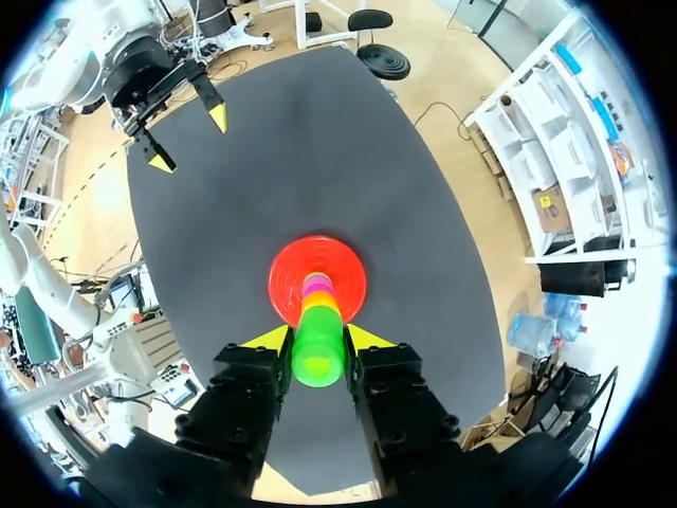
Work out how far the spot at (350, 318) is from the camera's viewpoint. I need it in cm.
Roughly 37 centimetres.
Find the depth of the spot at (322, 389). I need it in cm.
Roughly 38 centimetres.
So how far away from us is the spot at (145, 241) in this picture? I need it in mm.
Roughly 387 millimetres.
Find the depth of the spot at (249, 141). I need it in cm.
Roughly 41 centimetres.
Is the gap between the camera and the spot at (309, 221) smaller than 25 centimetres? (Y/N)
N.
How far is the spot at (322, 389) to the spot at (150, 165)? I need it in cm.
Roughly 65 centimetres.
